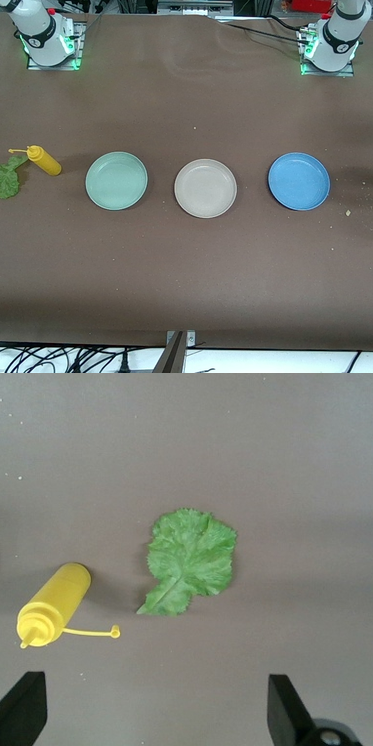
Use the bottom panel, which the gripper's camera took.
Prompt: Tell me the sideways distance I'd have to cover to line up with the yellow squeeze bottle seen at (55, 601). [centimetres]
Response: 12.7 cm to the left, more or less.

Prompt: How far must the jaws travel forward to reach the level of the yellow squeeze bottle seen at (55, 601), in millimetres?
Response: Still 238 mm.

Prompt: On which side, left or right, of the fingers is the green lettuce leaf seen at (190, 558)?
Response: Right, no doubt.

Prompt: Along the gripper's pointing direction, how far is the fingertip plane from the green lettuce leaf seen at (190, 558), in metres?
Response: That'd be 0.336 m.

